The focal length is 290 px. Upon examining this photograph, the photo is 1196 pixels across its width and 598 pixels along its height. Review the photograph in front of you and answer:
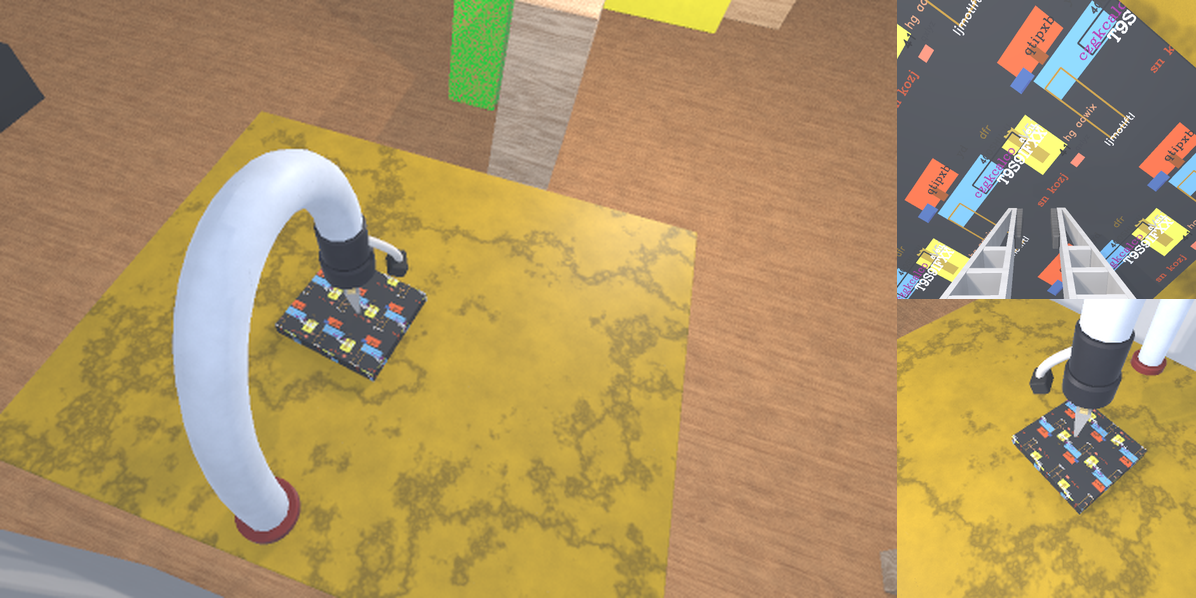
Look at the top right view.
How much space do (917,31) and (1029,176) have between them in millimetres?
76

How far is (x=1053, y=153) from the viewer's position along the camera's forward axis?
0.132m

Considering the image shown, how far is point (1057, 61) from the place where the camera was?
0.386ft

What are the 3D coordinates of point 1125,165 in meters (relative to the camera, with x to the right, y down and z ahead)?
(0.036, 0.007, 0.135)

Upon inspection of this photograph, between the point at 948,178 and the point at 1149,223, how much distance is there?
0.099 m

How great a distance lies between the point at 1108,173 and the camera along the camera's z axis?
13.6 centimetres

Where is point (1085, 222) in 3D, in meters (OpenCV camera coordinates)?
(0.019, 0.036, 0.145)

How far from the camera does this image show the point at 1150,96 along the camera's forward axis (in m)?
0.124

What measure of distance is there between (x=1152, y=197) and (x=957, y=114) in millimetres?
98

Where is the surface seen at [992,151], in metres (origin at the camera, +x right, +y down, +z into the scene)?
(-0.024, 0.001, 0.130)

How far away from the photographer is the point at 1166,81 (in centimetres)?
12.2

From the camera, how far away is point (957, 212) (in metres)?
0.140

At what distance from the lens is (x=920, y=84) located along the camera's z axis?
11.9cm

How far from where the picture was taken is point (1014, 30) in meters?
0.113

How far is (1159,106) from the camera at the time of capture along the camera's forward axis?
12.6cm

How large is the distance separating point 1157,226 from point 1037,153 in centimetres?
7.1
